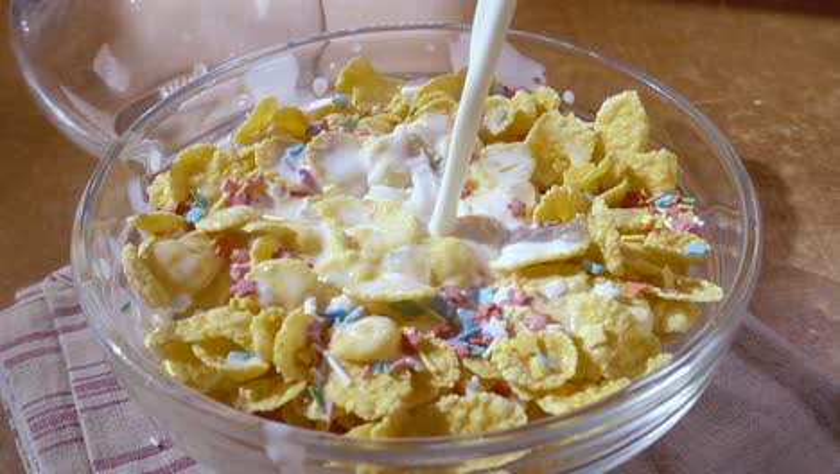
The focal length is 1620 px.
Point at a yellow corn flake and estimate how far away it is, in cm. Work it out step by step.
Location: (370, 221)
Edge pixels: (315, 205), (415, 236)
Span in the image = sqrt((415 - 315)^2 + (236 - 205)^2) = 105 px
Real span: about 2.7 cm
Depth = focal length * real span / span in the image = 1620 * 2.7 / 105 = 41.7 cm
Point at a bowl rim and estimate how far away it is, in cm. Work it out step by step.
Location: (444, 442)
Edge pixels: (72, 264), (751, 286)
Span in the image = sqrt((751 - 72)^2 + (286 - 264)^2) = 679 px
Real span: about 15.3 cm
Depth = focal length * real span / span in the image = 1620 * 15.3 / 679 = 36.5 cm
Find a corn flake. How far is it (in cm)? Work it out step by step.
Location: (580, 395)
Edge pixels: (541, 406), (629, 383)
Span in the image = sqrt((629 - 541)^2 + (406 - 383)^2) = 91 px
Real span: about 2.1 cm
Depth = focal length * real span / span in the image = 1620 * 2.1 / 91 = 37.4 cm
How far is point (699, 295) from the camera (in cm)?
39.3
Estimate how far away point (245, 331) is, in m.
0.38
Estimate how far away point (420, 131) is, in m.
0.44
